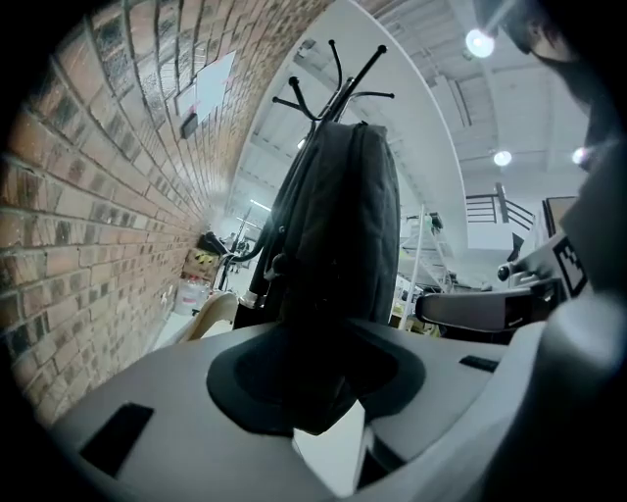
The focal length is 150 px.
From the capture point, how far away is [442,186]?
5.703ft

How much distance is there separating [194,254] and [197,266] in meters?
0.17

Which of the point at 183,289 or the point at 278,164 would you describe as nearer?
the point at 183,289

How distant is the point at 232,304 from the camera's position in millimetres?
242

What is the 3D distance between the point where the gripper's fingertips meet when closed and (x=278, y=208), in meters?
0.18

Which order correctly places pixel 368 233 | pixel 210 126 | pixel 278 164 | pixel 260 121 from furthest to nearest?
1. pixel 278 164
2. pixel 260 121
3. pixel 210 126
4. pixel 368 233

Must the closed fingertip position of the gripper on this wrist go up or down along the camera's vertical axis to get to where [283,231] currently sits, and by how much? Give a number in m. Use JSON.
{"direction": "up", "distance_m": 0.078}

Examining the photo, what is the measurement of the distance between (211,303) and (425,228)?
69.33 inches

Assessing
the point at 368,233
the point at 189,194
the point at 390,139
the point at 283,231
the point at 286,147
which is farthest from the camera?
the point at 286,147

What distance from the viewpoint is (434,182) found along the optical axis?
175.2 centimetres

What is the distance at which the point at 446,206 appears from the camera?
2.05m

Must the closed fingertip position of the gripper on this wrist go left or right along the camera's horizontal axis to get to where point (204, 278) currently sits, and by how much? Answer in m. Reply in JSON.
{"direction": "left", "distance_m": 1.624}

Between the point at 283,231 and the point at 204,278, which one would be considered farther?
the point at 204,278

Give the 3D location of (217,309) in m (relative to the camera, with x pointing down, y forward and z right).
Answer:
(0.098, 0.205, -0.156)

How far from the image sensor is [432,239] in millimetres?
1472

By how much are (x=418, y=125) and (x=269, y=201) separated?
3.46 meters

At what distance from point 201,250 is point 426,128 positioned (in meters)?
3.17

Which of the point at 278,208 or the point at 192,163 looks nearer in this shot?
the point at 278,208

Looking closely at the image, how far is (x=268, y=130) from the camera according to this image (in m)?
1.88

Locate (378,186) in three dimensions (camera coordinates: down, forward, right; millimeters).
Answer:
(-52, 114, 54)

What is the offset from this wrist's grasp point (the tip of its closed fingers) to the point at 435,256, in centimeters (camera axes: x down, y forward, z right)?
(6.2, 178.4, 183.7)

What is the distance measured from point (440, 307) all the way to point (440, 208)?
3.12 meters

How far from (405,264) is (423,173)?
138.9 centimetres

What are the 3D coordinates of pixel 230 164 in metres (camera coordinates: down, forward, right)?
(-1.138, 1.670, -1.128)

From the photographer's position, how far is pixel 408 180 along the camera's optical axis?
1894 mm

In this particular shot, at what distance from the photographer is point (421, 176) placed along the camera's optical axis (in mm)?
1784

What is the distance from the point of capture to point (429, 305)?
10.1 cm
